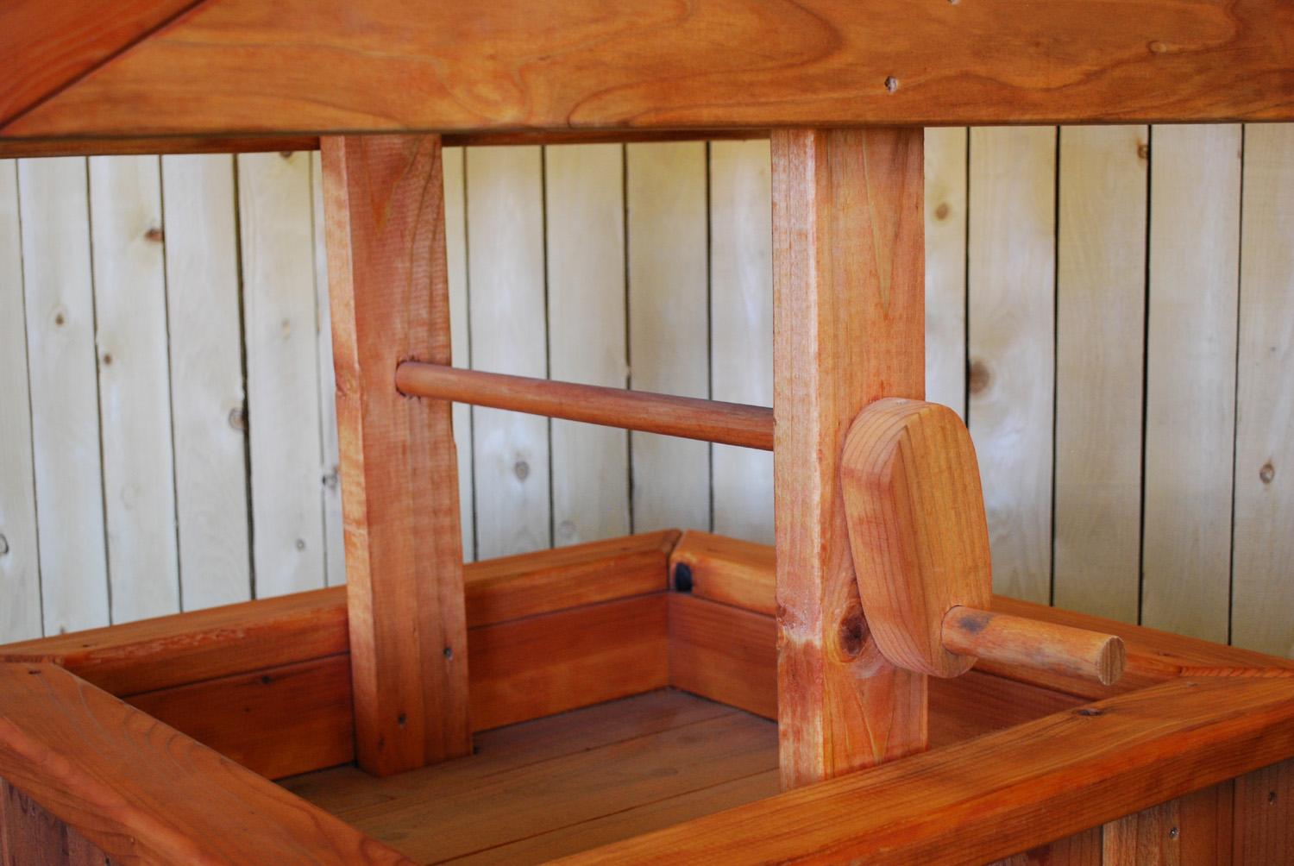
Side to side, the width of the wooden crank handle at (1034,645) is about 0.1 feet.
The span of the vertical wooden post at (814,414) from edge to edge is 0.3 feet.
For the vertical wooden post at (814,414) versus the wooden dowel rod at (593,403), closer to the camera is the vertical wooden post.
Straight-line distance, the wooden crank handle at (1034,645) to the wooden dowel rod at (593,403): 1.3 feet.
